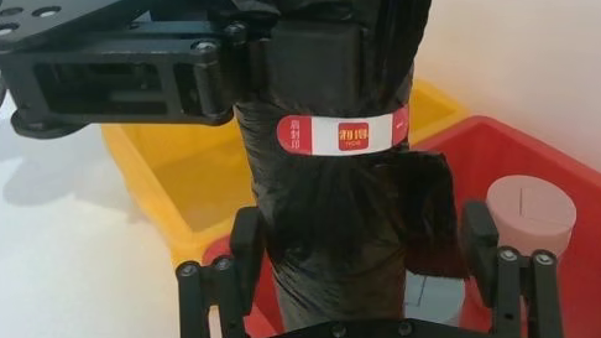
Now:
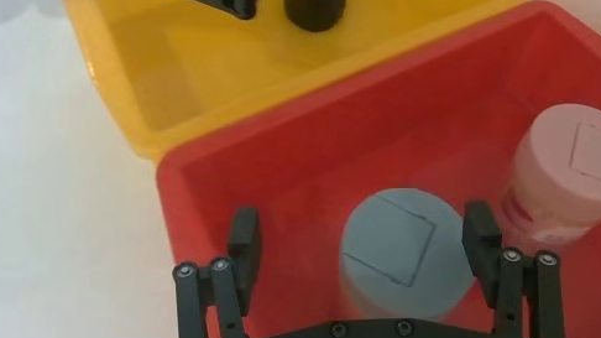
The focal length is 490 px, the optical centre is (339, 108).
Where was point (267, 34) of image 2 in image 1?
hidden
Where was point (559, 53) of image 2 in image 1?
[500, 153]
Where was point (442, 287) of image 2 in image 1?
[442, 304]
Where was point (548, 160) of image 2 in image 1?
[504, 213]
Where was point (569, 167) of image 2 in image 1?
[521, 216]
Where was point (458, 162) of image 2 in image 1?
hidden
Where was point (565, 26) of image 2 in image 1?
[499, 131]
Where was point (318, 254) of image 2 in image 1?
out of view
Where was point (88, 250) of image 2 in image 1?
out of view
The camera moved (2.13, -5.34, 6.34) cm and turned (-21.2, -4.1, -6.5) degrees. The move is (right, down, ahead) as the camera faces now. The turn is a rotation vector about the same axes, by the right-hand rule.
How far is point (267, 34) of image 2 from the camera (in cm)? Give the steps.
In image 1: hidden, so can't triangulate
Estimated depth ≈ 35.4 cm
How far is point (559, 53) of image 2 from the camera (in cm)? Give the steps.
In image 1: (500, 153)
Lens distortion: small
With the camera's turn undone = (500, 153) rotated by (21.2, 4.1, 6.5) degrees = (550, -11)
Parallax in y = -11 − 53 = -64 px
Pixels from centre = -11 − 108 = -119 px
Depth = (focal length × move down − pixels from centre × move ahead) ÷ parallax = (490 × (-5.34) − (-119) × 6.34) ÷ (-64) = (-2616.6 − (-754.46)) ÷ (-64) = -1862.14 ÷ (-64) = 29.1 cm
